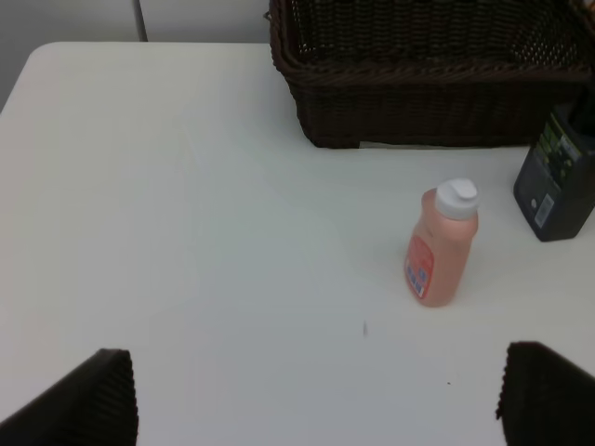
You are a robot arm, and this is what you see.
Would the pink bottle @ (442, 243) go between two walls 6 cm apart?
Yep
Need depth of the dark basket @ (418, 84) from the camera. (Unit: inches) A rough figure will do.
Close to 19 in.
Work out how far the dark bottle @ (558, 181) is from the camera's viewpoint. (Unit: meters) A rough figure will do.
I'd say 0.45 m.
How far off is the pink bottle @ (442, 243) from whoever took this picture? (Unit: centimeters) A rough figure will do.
Depth: 39 cm.
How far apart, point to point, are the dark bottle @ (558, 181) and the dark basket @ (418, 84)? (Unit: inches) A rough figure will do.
5 in or so.
